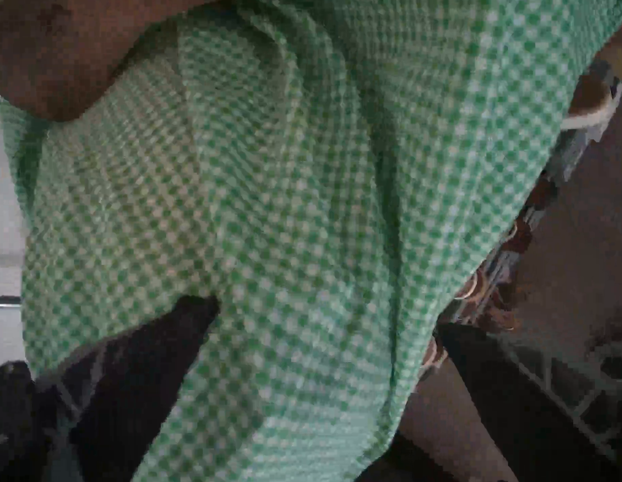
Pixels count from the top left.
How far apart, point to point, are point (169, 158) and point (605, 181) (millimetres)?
~1082 mm.
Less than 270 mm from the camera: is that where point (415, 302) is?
Yes.
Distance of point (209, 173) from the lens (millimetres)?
~108 mm.
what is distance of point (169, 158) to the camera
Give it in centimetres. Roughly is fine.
~12 cm.
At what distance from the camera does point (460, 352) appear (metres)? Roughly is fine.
~0.09 m.
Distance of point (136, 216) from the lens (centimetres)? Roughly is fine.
~12 cm.
